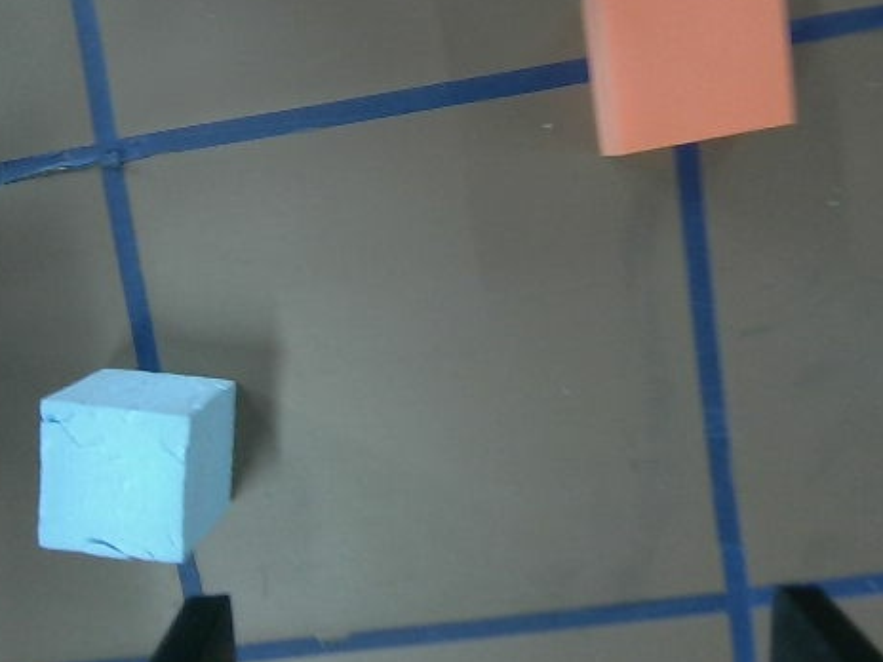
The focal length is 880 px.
Query: Relative to my gripper, is the resting blue block located at (134, 442) on the left or the right?
Result: left
